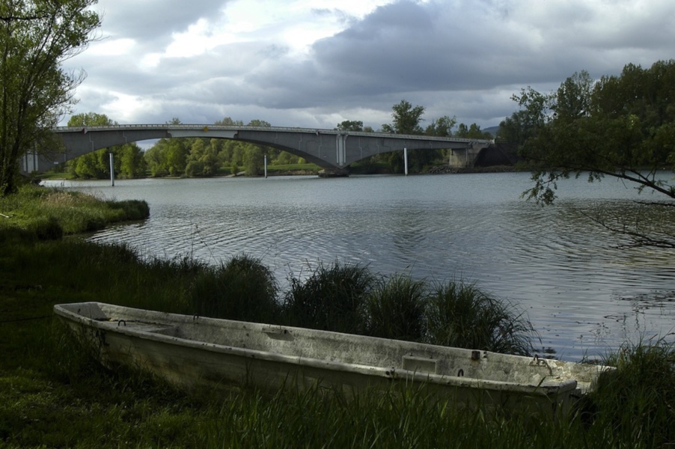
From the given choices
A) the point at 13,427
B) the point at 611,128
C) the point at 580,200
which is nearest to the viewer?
the point at 13,427

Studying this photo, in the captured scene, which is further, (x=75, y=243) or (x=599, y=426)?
(x=75, y=243)

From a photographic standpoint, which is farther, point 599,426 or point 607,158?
point 607,158

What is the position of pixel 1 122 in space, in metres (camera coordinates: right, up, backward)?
(-12.71, 3.86, -25.25)

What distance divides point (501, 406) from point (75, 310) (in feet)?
18.3

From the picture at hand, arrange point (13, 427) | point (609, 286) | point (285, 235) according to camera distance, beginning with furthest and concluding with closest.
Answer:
point (285, 235) > point (609, 286) > point (13, 427)

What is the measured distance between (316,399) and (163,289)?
6511 millimetres

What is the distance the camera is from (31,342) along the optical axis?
7.59m

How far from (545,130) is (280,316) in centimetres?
536

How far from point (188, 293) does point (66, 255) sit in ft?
14.6

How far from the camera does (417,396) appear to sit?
4.62 m

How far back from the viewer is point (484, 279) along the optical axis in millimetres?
15039

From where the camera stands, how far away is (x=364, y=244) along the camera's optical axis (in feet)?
72.0

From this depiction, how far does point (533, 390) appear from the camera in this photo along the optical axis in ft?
15.6

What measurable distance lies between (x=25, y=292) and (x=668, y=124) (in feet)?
33.5

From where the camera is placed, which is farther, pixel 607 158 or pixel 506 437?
pixel 607 158

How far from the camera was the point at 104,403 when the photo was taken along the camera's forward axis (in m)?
6.07

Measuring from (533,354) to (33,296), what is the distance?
24.8 feet

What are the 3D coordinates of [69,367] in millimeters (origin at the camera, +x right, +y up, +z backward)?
(-2755, -1464, -6863)

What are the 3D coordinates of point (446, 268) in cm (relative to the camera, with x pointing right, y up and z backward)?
(270, -109, -1659)

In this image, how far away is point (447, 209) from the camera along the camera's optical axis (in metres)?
37.1

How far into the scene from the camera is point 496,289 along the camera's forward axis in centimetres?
1383

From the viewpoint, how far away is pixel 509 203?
131ft
